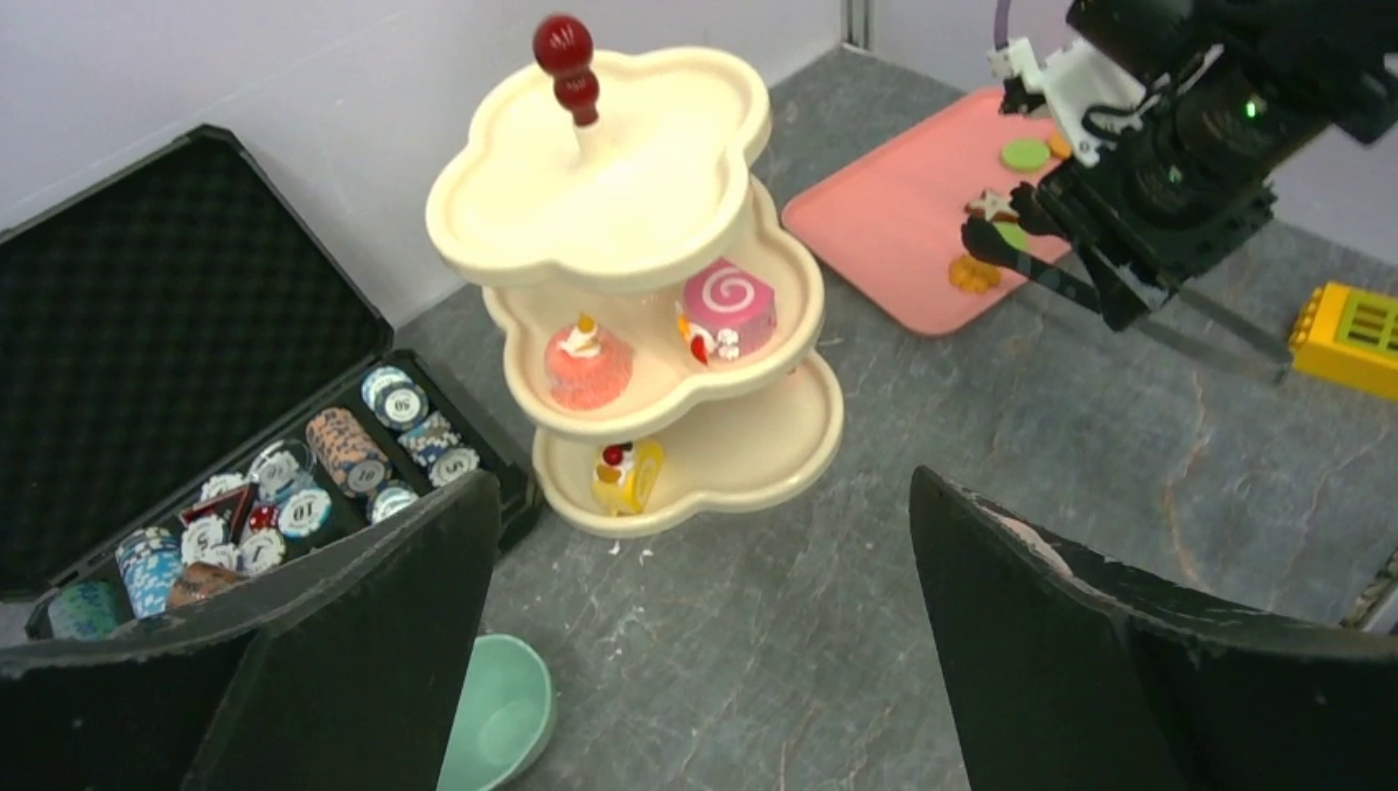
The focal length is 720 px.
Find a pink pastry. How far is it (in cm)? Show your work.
Position in the image: (584, 355)
Edge pixels: (559, 403), (609, 333)
Apparent size = √((609 - 559)² + (403 - 333)²) = 86 px
Real size ≈ 5.3 cm
Distance from the camera = focal length × real size / apparent size = 720 × 5.3 / 86 = 44.4 cm
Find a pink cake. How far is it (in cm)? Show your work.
Position in the image: (731, 300)
Edge pixels: (681, 310), (775, 310)
Apparent size = 775 - 681 = 94 px
Real size ≈ 5.7 cm
Distance from the camera = focal length × real size / apparent size = 720 × 5.7 / 94 = 43.7 cm
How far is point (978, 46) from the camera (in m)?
0.78
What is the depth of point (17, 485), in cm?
51.4
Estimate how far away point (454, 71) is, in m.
0.64
